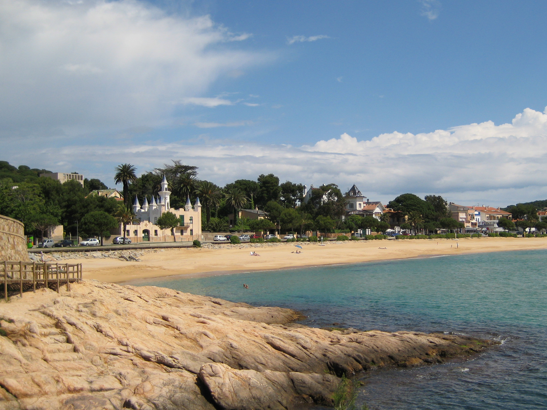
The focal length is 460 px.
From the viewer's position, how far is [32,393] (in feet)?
39.1

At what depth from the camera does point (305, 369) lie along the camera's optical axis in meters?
15.0

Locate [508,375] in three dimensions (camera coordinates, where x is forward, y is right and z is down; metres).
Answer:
(15.53, 8.15, 5.93)

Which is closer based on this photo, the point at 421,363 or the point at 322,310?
the point at 421,363

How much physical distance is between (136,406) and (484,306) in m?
22.7

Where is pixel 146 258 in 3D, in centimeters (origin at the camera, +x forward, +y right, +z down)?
(5312, -1462, 620)

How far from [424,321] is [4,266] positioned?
19.4m

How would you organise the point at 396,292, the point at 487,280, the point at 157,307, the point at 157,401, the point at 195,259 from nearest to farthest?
the point at 157,401, the point at 157,307, the point at 396,292, the point at 487,280, the point at 195,259

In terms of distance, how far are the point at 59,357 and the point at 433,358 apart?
12.9 metres

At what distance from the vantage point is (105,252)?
53452mm

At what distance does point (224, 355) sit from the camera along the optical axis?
14592mm

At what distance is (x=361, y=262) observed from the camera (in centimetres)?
5786

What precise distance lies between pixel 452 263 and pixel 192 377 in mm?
50620

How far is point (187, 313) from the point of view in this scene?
734 inches

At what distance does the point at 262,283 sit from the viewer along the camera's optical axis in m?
38.7

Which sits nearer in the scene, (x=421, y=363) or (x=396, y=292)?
(x=421, y=363)

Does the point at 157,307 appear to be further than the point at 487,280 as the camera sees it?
No

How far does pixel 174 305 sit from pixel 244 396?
9951 mm

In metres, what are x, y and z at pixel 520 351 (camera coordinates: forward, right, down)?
(18.10, 10.01, 5.94)

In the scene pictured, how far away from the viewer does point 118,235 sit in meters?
73.8

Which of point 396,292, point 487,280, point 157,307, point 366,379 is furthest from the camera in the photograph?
point 487,280

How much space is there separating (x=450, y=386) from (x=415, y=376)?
128 cm

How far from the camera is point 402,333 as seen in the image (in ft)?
61.2
